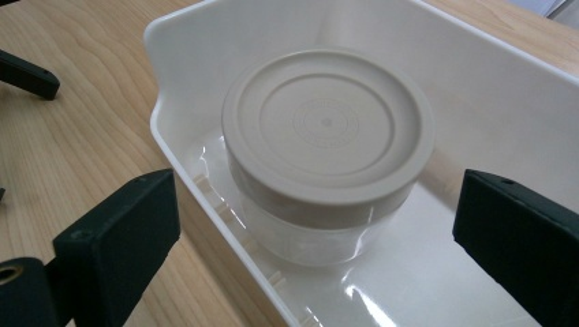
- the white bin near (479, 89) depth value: 148 millimeters
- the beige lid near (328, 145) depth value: 109 millimeters
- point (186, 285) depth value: 162 millimeters
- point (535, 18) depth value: 312 millimeters
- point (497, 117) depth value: 147 millimeters
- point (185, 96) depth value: 175 millimeters
